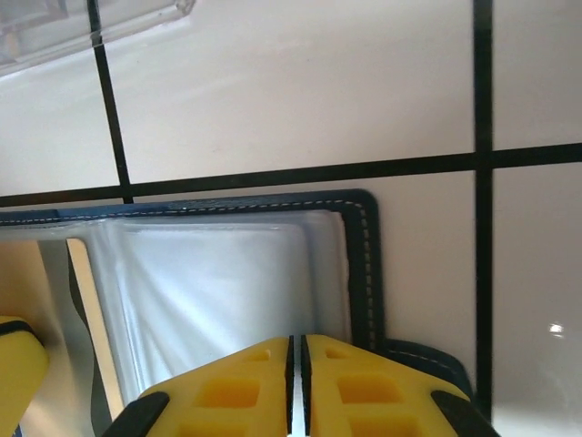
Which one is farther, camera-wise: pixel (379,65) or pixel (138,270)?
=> pixel (138,270)
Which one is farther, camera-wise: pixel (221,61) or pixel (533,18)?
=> pixel (221,61)
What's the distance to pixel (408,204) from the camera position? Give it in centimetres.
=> 8.7
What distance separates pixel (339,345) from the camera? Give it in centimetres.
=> 8.1
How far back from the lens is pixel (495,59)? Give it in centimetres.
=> 7.5
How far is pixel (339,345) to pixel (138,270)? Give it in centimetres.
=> 6.8
